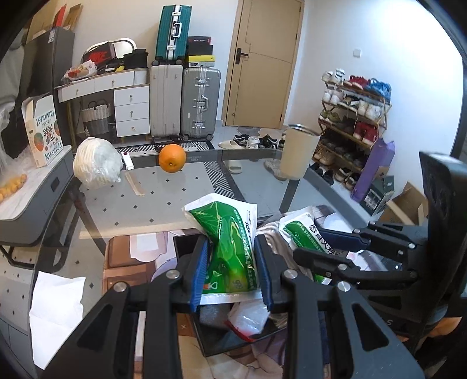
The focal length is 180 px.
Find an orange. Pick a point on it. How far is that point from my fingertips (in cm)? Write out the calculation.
Where the fingertips would meet: pixel (232, 240), depth ≈ 13.1 cm
Orange: pixel (172, 158), depth ≈ 36.6 cm
Ahead = object depth - fingertip depth = 36.6 - 13.1 = 23.5 cm
Right of the fingertips ≈ -12.9 cm
Down from the fingertips ≈ -11.1 cm
Straight-line distance = sqrt(ahead^2 + right^2 + down^2) = sqrt(23.5^2 + (-12.9)^2 + (-11.1)^2) = 29.0 cm
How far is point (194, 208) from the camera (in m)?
0.131
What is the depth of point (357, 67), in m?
1.127
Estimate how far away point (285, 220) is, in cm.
16.8
